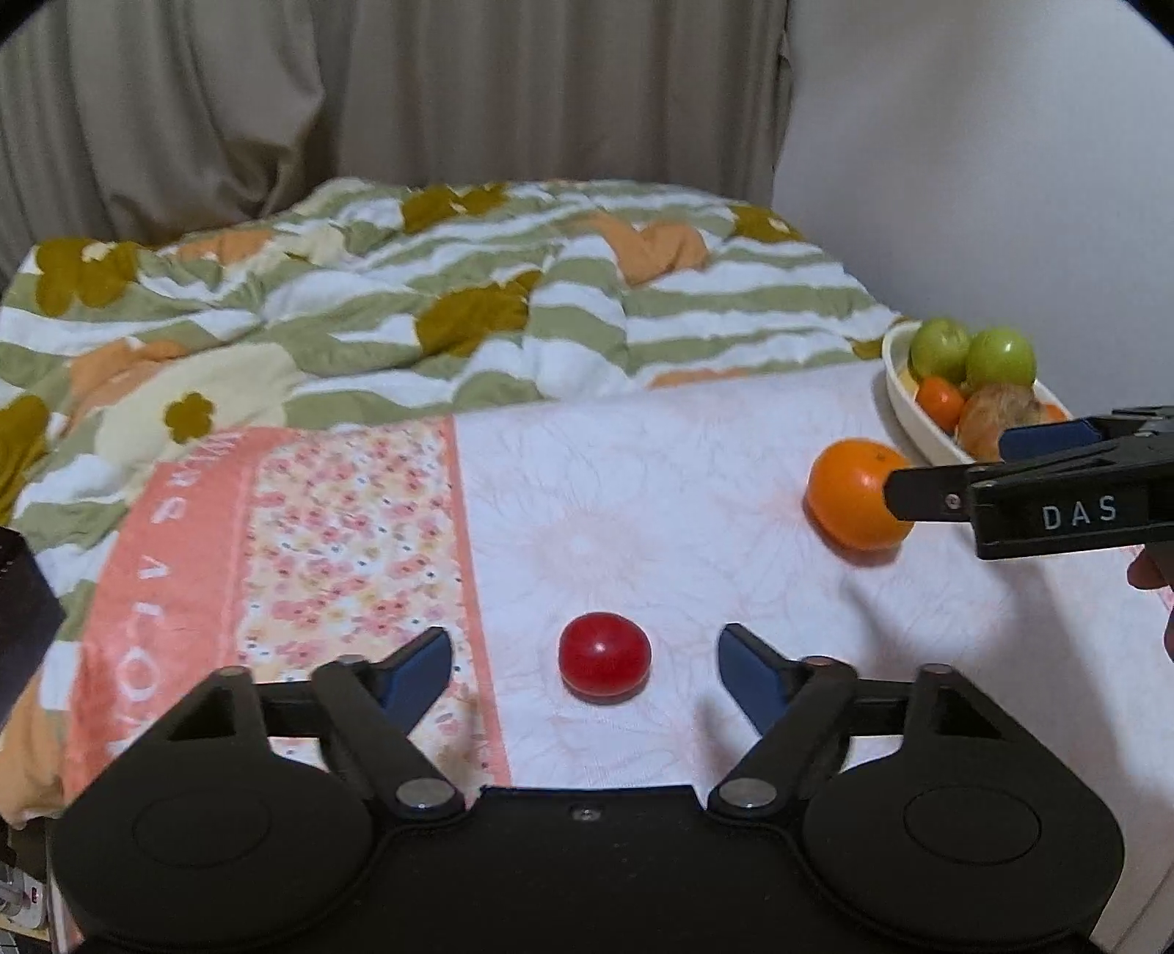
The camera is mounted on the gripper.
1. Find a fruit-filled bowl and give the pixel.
x=907, y=412
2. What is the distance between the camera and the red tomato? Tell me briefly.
0.184 meters from the camera.
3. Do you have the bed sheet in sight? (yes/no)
Yes.
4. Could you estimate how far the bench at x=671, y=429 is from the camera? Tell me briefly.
I'd need a view that shows the bench, and this one doesn't.
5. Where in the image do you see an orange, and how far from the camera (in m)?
x=855, y=494, 0.225 meters
